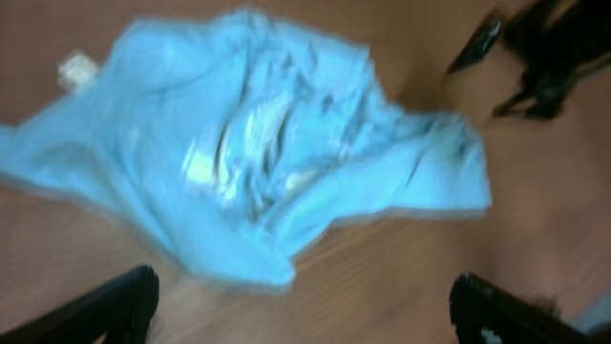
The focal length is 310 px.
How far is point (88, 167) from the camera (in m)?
0.282
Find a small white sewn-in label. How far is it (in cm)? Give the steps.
Location: (77, 68)
Edges: (62, 85), (89, 58)
Apparent size = √((89 − 62)² + (85 − 58)²) = 38 px
Actual size ≈ 3.8 cm
Distance = focal length × actual size ÷ apparent size = 310 × 3.8 ÷ 38 = 31.0 cm
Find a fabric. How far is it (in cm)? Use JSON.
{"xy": [232, 138], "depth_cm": 35.5}
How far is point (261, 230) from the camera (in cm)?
34.0
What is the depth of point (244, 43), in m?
0.400
